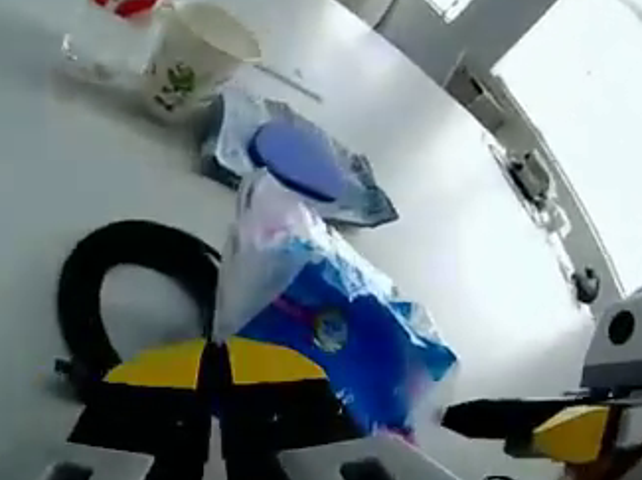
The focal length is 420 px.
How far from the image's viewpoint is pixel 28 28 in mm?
228

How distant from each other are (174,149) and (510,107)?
8.597 feet

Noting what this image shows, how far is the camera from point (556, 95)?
7.370ft

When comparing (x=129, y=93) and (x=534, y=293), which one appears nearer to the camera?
(x=129, y=93)

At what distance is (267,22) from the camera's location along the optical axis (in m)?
0.560

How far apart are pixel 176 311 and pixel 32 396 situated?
0.096m

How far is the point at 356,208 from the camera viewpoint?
0.414 m

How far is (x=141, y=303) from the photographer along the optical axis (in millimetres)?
210

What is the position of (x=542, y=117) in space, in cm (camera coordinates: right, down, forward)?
(144.4, -66.7, 231.4)

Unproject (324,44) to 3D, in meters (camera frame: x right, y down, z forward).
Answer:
(0.018, -0.339, 0.682)

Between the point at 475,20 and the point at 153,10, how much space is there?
10.299ft

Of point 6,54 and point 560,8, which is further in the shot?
point 560,8

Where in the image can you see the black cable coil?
(127,291)

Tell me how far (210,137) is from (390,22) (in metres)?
1.300

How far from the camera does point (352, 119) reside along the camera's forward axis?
22.22 inches

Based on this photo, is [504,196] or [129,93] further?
[504,196]

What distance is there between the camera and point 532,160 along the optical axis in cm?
147.9

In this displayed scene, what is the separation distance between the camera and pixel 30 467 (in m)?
0.050

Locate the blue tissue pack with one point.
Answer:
(332, 319)
